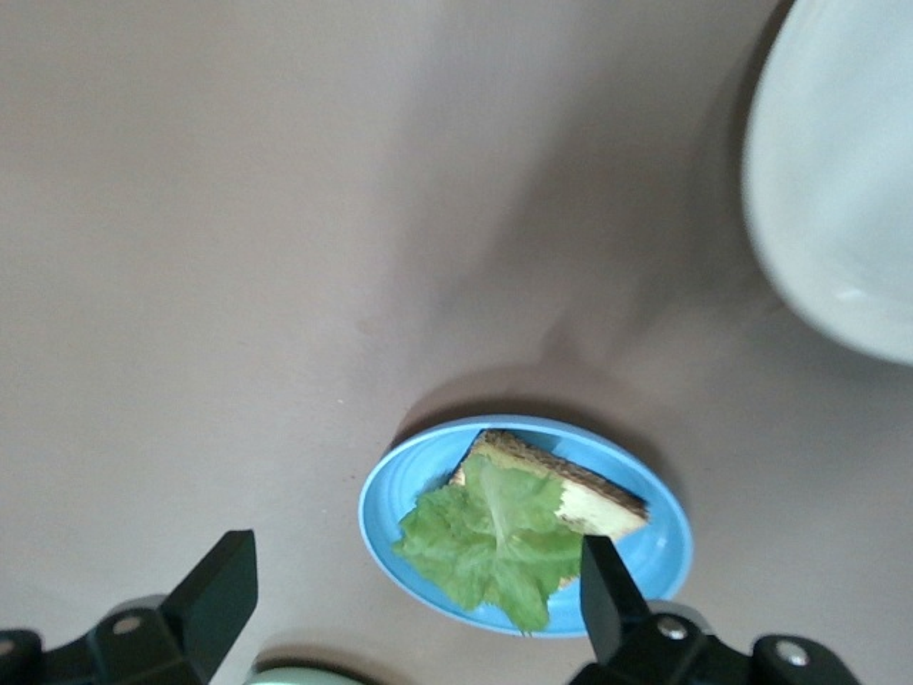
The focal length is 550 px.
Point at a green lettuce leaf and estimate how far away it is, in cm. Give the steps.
Position in the image: (487, 538)
Opposite edges: (428, 492), (564, 577)
Apparent span = sqrt((564 - 428)^2 + (577 - 492)^2) = 160 px
Physical span ≈ 9.6 cm
Distance from the camera = focal length * physical span / apparent span = 550 * 9.6 / 160 = 33.0 cm
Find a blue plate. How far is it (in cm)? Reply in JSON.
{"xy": [654, 552], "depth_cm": 33.3}
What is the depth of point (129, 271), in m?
0.30
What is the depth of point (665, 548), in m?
0.33
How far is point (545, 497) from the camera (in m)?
0.30
